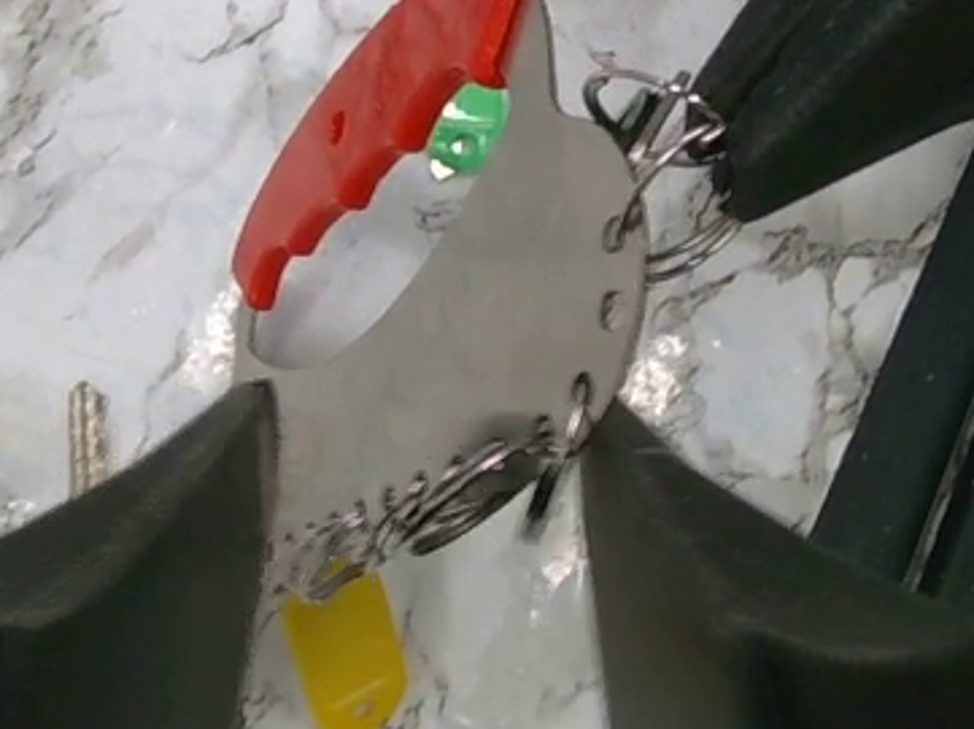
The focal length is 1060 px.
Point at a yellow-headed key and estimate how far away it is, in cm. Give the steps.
Location: (344, 654)
Opposite edges: (295, 674), (399, 645)
Apparent span = sqrt((399 - 295)^2 + (674 - 645)^2) = 108 px
True span ≈ 2.3 cm
Distance from the camera = focal length * true span / apparent span = 1060 * 2.3 / 108 = 22.6 cm
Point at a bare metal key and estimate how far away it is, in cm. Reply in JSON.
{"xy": [84, 436], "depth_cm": 24.0}
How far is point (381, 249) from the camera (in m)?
0.268
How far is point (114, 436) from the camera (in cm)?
24.1
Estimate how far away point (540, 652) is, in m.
0.247
